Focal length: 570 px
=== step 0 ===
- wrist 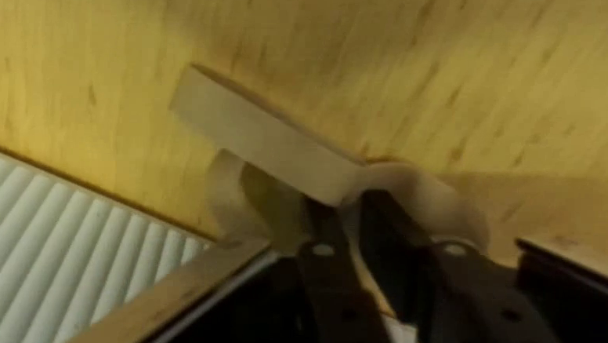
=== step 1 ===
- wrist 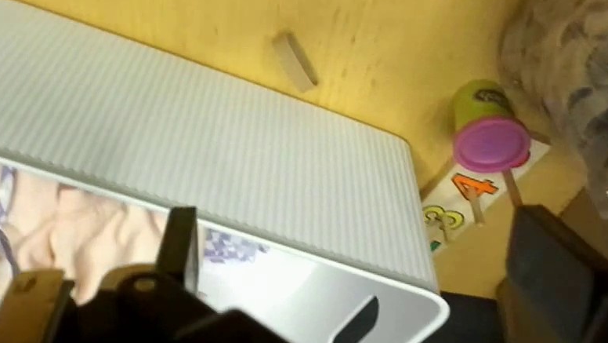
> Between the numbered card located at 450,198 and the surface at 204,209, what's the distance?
26.2cm.
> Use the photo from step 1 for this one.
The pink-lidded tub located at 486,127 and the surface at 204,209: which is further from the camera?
The pink-lidded tub located at 486,127.
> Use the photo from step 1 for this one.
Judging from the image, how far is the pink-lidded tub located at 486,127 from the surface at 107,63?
27.0cm.
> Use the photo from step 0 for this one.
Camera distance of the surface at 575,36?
13.8cm.
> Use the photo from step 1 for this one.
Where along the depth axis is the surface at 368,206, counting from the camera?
40.8cm.
